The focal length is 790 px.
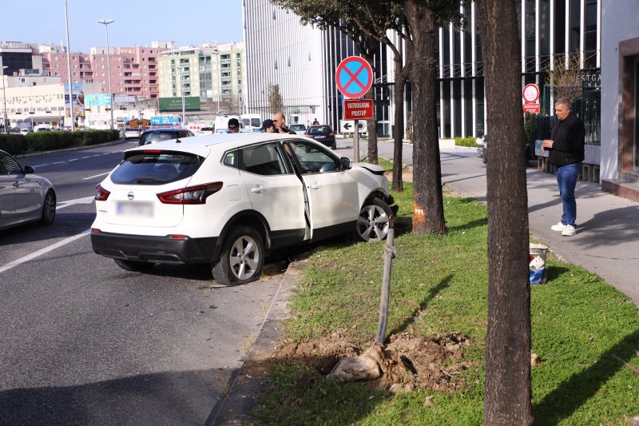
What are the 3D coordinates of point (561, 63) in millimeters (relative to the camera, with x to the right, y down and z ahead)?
(13103, -8073, 42531)

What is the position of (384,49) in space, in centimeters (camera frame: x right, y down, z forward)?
(618, -1554, 7469)

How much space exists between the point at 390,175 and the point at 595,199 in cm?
982

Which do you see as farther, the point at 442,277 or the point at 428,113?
the point at 428,113

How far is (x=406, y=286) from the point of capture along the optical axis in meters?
7.75

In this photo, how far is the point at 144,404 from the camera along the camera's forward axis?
5.25 metres

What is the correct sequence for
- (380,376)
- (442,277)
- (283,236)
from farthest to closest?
(283,236)
(442,277)
(380,376)

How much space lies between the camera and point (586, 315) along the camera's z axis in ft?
21.0

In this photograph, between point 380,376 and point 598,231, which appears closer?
point 380,376

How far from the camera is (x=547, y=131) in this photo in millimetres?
23828

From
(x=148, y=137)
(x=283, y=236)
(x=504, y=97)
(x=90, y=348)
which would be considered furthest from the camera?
(x=148, y=137)

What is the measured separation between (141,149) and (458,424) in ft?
18.8

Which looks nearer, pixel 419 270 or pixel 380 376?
pixel 380 376

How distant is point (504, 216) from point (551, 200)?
11668 millimetres

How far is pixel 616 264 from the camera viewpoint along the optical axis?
867 cm

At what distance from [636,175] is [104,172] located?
18541 millimetres

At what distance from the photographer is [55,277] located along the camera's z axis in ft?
31.2

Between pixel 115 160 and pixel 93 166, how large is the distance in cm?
564

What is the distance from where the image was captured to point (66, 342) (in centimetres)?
671

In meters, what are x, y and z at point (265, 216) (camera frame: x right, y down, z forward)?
(-0.63, 0.04, 9.19)

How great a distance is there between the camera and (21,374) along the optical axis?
587cm

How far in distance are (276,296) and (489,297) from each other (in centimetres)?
394

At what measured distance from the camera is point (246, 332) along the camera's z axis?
23.1ft
